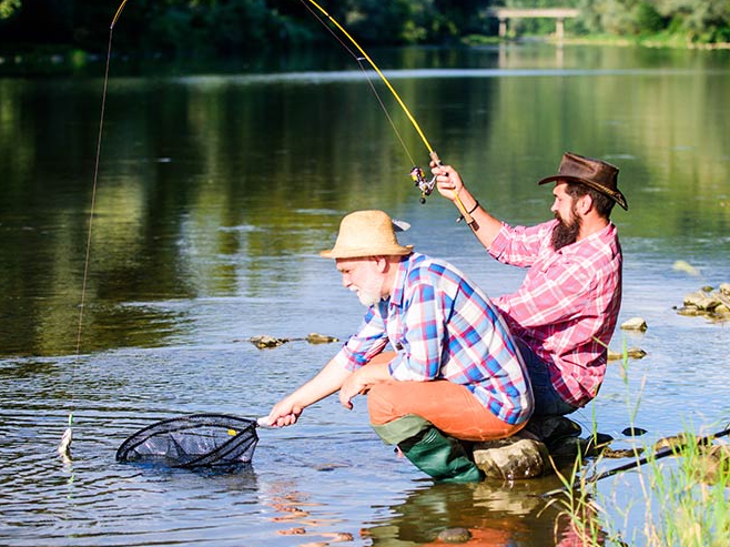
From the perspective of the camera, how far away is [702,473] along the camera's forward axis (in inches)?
198

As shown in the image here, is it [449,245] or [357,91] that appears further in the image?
[357,91]

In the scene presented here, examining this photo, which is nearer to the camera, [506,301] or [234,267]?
[506,301]

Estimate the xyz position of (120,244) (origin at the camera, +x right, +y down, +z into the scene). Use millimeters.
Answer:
(-2253, -265, 14740)

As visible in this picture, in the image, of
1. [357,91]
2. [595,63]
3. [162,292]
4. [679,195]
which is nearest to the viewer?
[162,292]

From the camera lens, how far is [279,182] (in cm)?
2019

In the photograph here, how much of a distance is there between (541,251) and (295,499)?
1706 mm

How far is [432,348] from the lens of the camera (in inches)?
264

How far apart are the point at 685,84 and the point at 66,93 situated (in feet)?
59.8

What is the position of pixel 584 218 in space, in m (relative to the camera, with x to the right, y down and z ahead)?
(1.01, -0.26, 7.28)

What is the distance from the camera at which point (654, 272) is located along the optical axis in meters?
12.9

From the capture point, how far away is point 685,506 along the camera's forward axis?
499 cm

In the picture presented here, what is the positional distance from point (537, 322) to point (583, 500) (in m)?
1.48

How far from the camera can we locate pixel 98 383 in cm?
907

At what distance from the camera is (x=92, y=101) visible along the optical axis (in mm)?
37031

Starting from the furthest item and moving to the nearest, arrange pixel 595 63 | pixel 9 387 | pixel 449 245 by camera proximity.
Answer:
pixel 595 63
pixel 449 245
pixel 9 387

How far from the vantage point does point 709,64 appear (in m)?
64.7

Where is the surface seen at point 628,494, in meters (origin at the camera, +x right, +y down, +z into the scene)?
(1.15, 0.96, 6.87)

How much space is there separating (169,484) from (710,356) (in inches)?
150

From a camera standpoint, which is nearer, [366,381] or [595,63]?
[366,381]

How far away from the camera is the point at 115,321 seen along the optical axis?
11.0 metres

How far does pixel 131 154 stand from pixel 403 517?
59.0ft

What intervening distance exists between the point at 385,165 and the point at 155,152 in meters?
3.95
